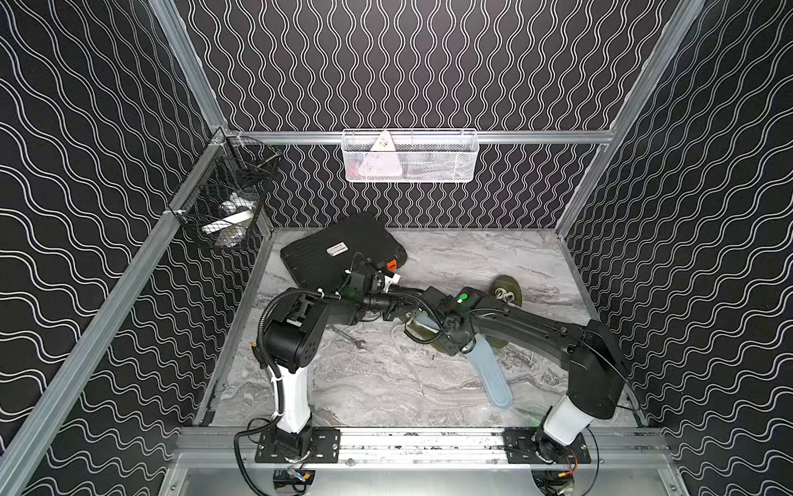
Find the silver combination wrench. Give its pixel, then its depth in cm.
(359, 342), 93.1 cm
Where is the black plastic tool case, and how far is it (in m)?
(324, 258), 1.058 m
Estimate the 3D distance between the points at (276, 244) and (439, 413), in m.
0.834
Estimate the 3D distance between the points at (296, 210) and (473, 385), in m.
0.893
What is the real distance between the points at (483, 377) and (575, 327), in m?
0.435
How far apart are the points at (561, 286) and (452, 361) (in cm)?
48.8
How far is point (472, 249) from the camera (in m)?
1.172
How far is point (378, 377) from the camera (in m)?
0.874
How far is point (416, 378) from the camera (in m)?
0.867
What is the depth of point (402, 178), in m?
0.931
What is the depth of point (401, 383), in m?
0.865
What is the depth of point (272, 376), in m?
0.570
